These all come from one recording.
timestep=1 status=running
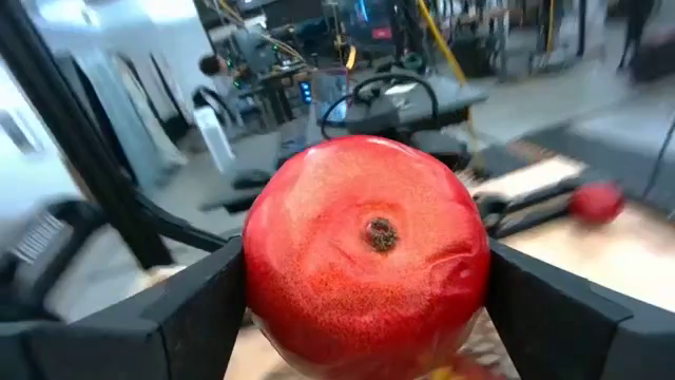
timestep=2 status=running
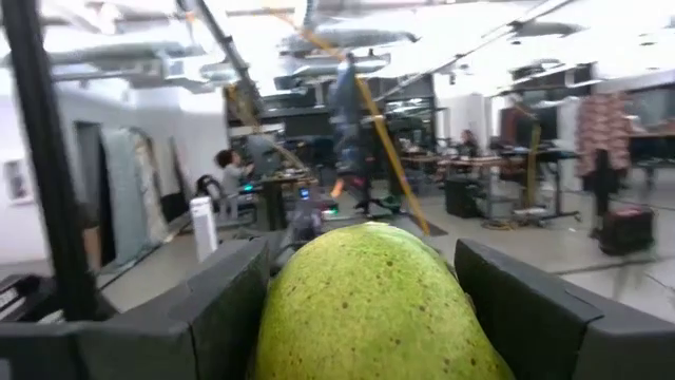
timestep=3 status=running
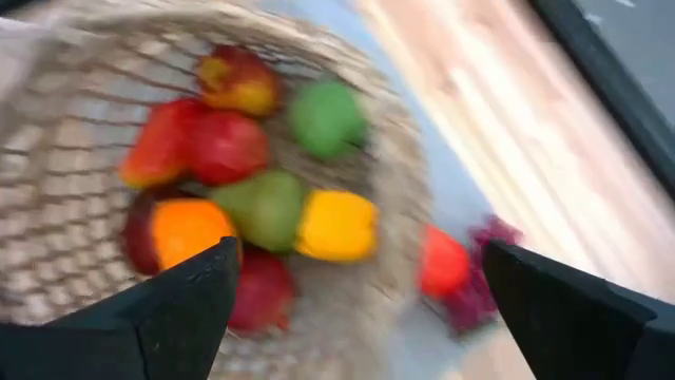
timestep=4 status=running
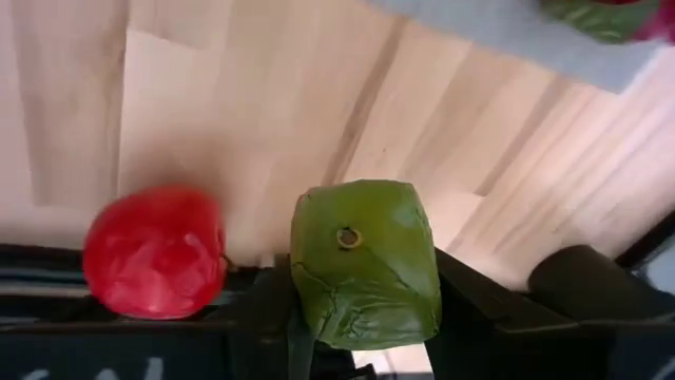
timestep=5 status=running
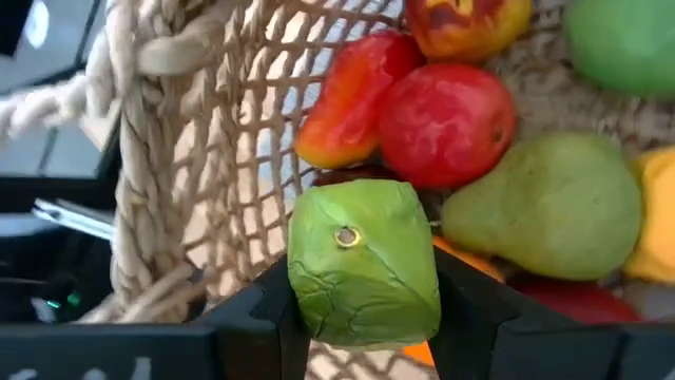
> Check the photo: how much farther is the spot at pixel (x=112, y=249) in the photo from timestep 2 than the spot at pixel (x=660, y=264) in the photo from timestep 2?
86.9 cm.
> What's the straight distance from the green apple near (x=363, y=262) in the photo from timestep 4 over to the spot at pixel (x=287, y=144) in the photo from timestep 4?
16.5 cm.
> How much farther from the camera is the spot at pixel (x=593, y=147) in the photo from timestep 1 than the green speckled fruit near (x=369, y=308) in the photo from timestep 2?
231.8 cm.
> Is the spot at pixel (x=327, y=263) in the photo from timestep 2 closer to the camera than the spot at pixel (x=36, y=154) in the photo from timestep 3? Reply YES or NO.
YES.
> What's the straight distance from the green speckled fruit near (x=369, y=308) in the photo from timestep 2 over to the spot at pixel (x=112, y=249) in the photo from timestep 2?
448.8 cm.
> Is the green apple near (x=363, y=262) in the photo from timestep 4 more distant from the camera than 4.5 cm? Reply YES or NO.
YES.
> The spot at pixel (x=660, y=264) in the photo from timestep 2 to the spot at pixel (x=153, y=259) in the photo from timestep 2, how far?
504.3 cm.
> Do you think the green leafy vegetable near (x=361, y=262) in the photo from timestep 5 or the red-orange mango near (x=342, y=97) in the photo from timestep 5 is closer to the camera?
The green leafy vegetable.
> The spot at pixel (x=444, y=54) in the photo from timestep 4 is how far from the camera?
20.9 cm.
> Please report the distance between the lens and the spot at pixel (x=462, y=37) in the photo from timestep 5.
18.6 cm.
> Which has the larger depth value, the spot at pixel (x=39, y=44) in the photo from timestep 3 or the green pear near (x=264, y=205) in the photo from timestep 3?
The green pear near (x=264, y=205) in the photo from timestep 3.
